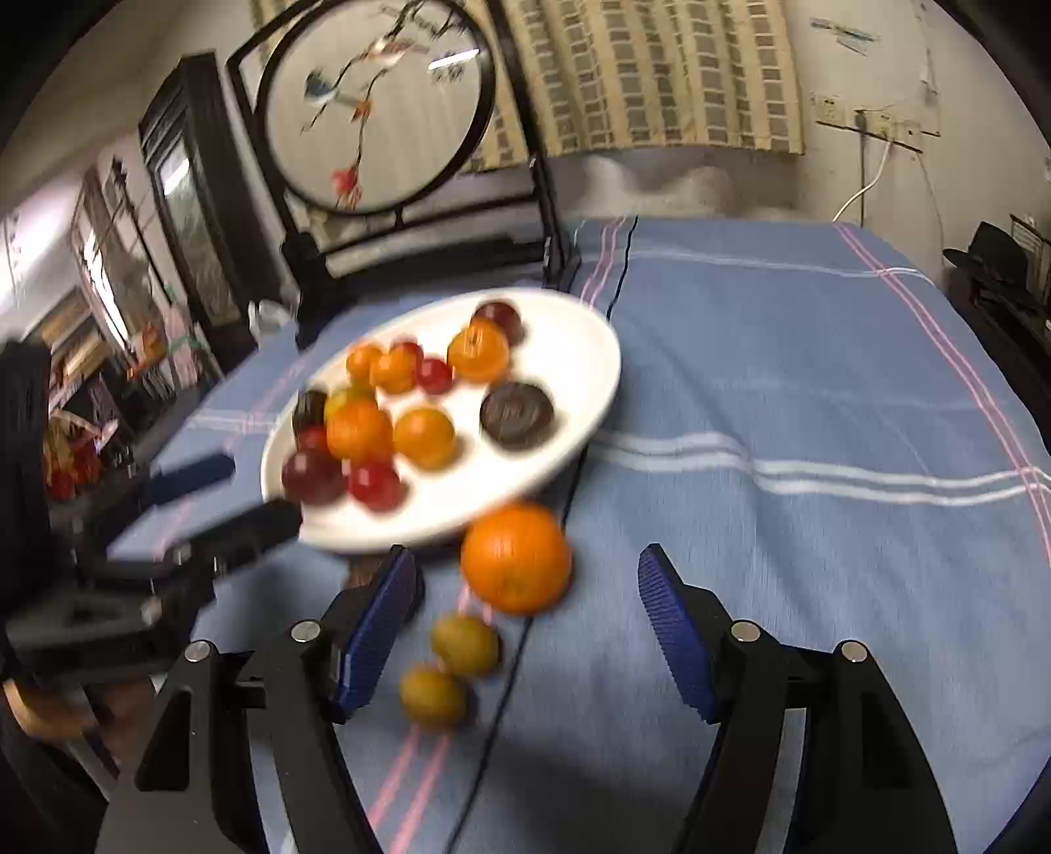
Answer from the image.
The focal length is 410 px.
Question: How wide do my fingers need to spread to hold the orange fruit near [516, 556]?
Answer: 42 mm

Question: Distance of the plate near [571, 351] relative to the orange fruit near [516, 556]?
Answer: 170 mm

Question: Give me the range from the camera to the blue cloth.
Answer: 190 mm

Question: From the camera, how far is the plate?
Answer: 274 mm

